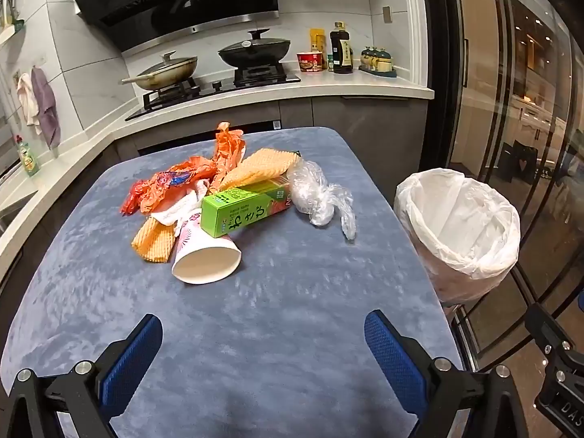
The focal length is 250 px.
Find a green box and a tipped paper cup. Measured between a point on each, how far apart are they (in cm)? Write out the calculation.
Green box: pixel (246, 212), depth ≈ 29.4 cm
Tipped paper cup: pixel (205, 262), depth ≈ 28.1 cm
Offset across the image ≈ 7.4 cm
Depth offset = 29.4 - 28.1 = 1.3 cm
Distance = √(offset across the image² + depth offset²) = √(7.4² + 1.3²) = 7.5 cm
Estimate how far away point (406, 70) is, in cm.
78.2
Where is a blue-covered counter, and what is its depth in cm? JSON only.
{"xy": [261, 382], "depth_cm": 20.3}
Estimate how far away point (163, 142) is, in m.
0.88
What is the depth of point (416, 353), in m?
0.07
